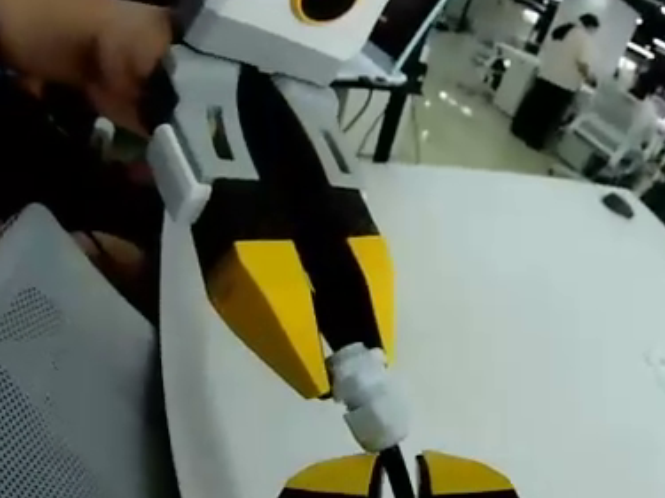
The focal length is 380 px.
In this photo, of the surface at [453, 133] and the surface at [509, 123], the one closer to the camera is the surface at [453, 133].
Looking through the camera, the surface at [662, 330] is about 43 centimeters away.
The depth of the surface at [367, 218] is 14 centimeters.
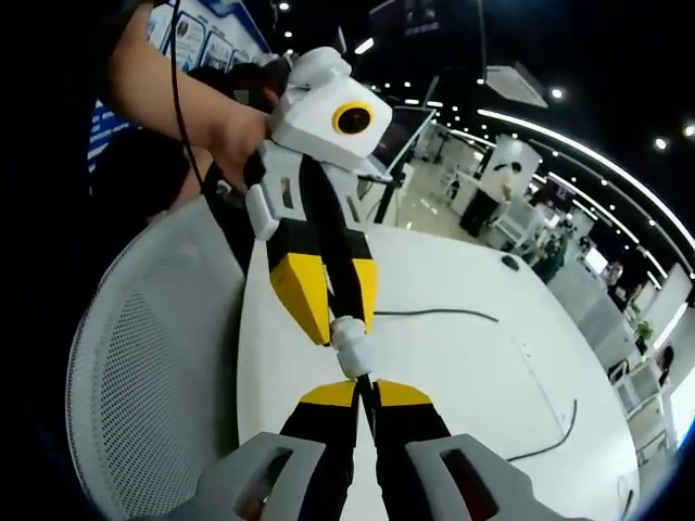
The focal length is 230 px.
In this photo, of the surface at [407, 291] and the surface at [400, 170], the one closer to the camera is the surface at [407, 291].
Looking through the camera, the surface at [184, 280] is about 22 centimeters away.
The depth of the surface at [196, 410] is 17 centimeters.
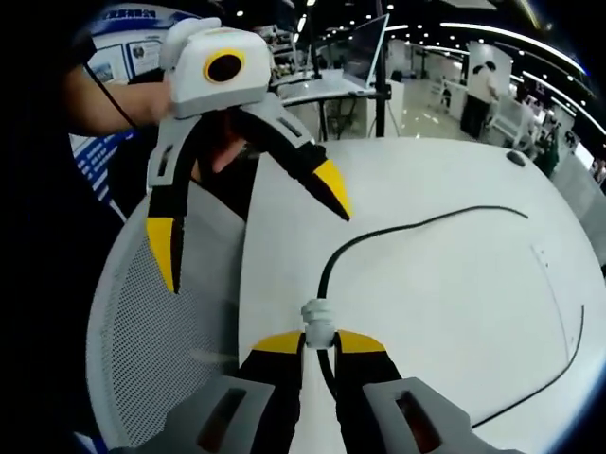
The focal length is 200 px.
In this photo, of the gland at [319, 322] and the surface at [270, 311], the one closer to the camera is the gland at [319, 322].
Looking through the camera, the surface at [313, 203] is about 36 centimeters away.
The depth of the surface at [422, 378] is 16 centimeters.
